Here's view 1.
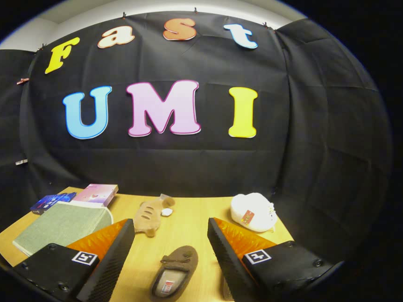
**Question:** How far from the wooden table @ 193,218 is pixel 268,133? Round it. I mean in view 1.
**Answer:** A string stretched from pixel 268,133 to the wooden table @ 193,218 would measure 66 centimetres.

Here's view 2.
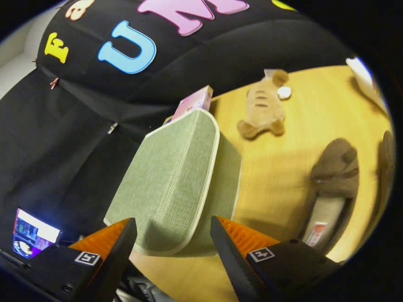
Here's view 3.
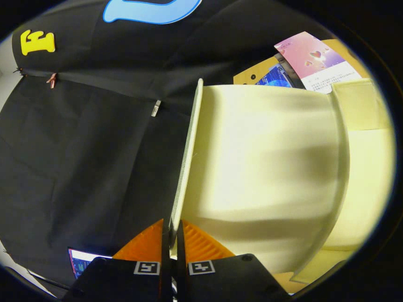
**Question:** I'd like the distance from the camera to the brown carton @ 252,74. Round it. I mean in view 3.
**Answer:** The distance from the camera to the brown carton @ 252,74 is 54 centimetres.

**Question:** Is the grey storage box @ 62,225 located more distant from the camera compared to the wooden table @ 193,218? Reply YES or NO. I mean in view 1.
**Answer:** NO

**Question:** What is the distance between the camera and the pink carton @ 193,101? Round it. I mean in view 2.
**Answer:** The pink carton @ 193,101 lies at roughly 56 centimetres from the camera.

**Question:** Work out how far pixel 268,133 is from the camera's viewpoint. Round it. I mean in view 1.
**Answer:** The camera sees pixel 268,133 at a depth of 85 centimetres.

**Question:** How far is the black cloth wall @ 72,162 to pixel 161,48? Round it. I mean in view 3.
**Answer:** The black cloth wall @ 72,162 and pixel 161,48 are 74 centimetres apart.

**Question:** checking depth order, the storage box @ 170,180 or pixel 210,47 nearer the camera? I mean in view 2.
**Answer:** Between the storage box @ 170,180 and pixel 210,47, the one more in the foreground is the storage box @ 170,180.

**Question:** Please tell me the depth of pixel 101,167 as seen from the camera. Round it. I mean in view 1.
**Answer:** The distance from the camera to pixel 101,167 is 73 centimetres.

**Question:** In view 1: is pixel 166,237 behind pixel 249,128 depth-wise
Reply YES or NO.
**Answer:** NO

